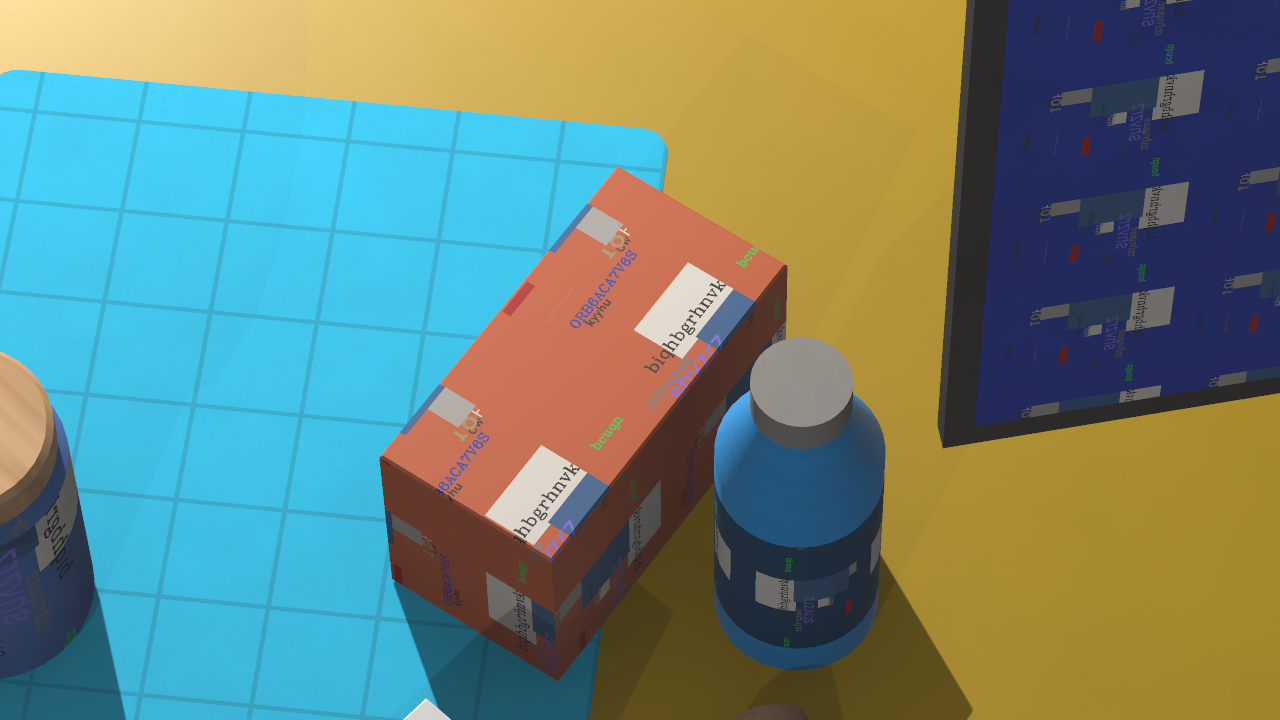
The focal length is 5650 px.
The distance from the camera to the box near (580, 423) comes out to 1.69 m.
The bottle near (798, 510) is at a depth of 1.66 m.
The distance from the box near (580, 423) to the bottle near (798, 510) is 0.08 m.
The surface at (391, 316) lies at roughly 1.81 m from the camera.
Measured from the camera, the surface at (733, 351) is 1.72 m away.
